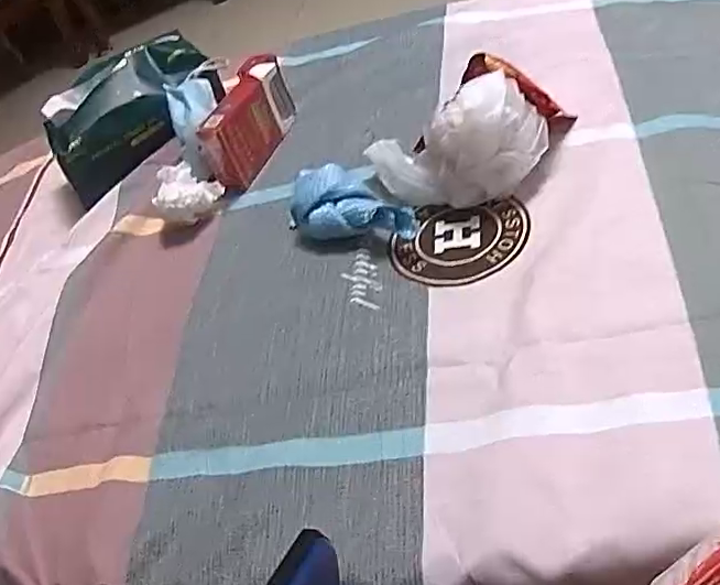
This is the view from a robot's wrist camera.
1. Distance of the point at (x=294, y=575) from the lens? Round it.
11 cm
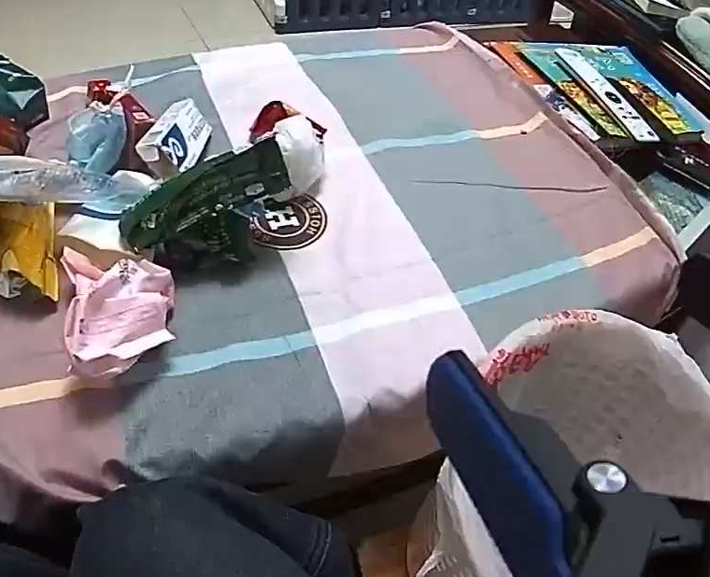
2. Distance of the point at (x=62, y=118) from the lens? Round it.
57 cm
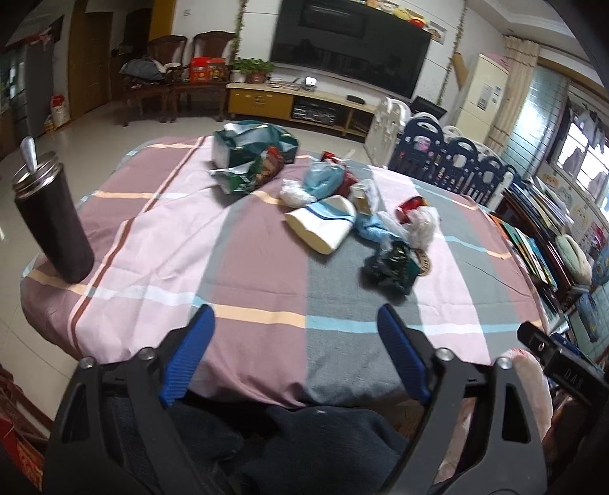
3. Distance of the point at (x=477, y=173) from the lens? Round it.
143 cm
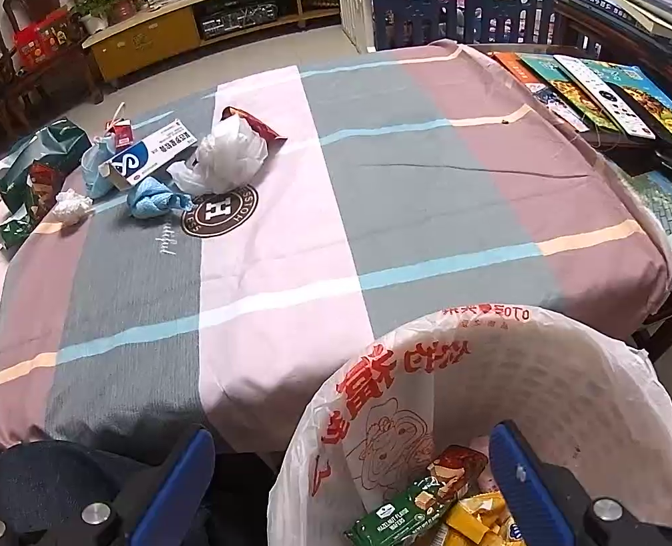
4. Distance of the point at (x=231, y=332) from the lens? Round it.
31 cm
